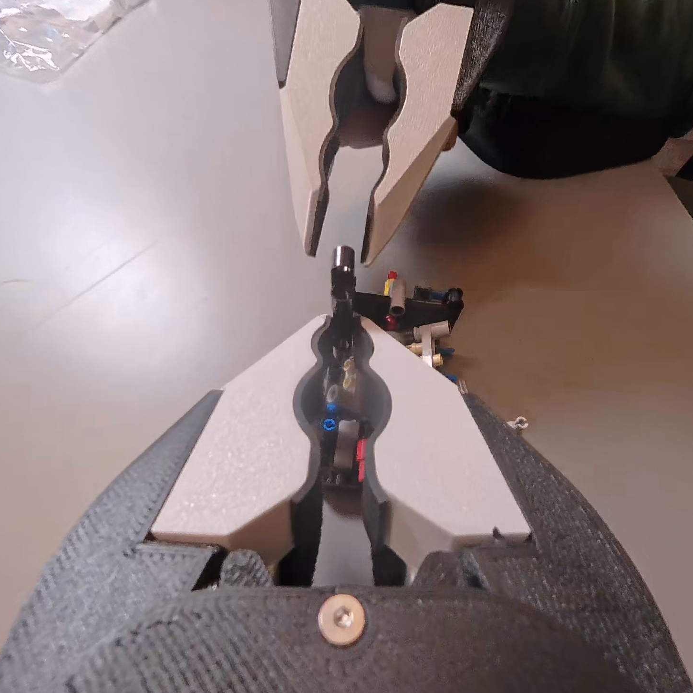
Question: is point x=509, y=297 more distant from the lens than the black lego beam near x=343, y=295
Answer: yes

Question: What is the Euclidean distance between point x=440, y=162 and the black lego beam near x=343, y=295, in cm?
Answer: approximately 22.7 centimetres

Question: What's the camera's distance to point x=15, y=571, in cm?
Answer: approximately 13.8 centimetres

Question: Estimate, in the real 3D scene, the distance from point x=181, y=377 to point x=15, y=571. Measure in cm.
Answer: approximately 9.2 centimetres

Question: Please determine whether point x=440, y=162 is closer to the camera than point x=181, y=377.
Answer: no

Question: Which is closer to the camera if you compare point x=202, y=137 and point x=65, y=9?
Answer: point x=202, y=137

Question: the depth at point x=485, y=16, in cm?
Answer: approximately 15.1 centimetres

